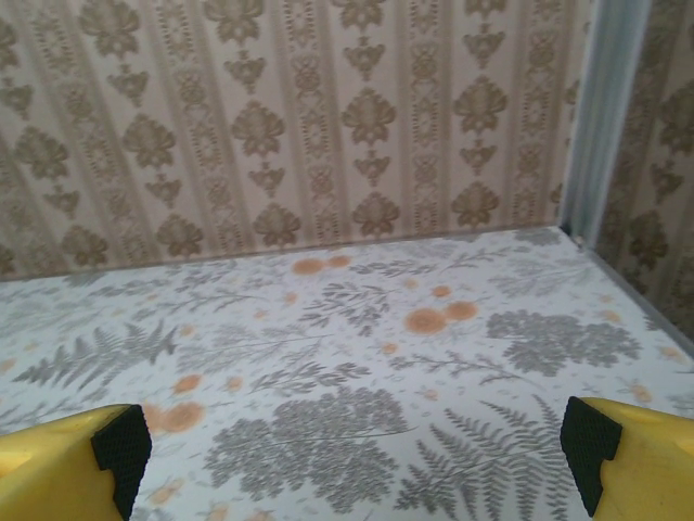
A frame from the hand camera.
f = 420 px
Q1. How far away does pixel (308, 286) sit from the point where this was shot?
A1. 508 millimeters

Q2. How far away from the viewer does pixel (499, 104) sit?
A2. 534 millimeters

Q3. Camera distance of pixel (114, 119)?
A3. 525 millimeters

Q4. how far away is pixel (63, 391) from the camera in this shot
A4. 396 millimeters

